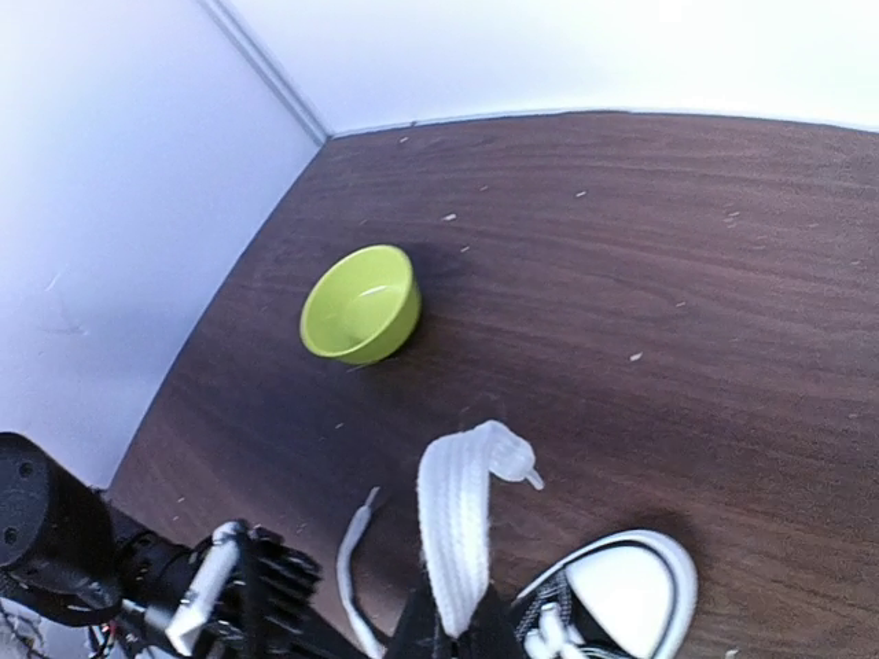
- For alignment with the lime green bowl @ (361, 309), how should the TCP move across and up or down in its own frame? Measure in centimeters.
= left 8.3; down 7.4
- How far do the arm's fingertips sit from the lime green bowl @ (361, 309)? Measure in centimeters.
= 36.4
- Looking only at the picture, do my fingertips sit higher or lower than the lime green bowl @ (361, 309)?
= lower
